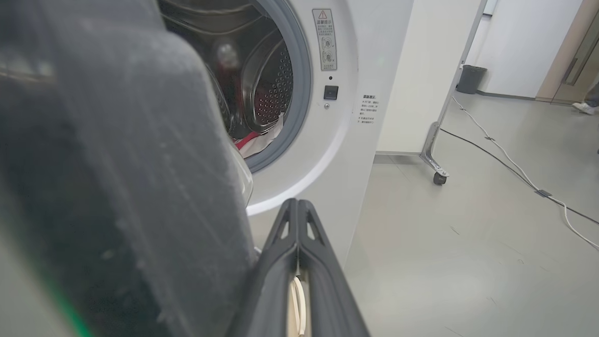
<question>what is distance of the point at (354, 186) to the camera</question>
<answer>~490 mm</answer>
<question>how far between the point at (456, 55) and the point at (476, 126)</question>
<answer>~1327 mm</answer>
<question>Give the range difference of the point at (325, 153) relative to the point at (297, 14).</question>
<answer>~106 mm</answer>
<question>Guess how far the point at (476, 126) is from the lens.</question>
<answer>~2051 mm</answer>
<question>If you measured from the camera, would the point at (527, 222) or the point at (358, 105) be closer?</question>
<answer>the point at (358, 105)</answer>
<question>Camera-to-point at (456, 55) range?</question>
<answer>~1017 mm</answer>
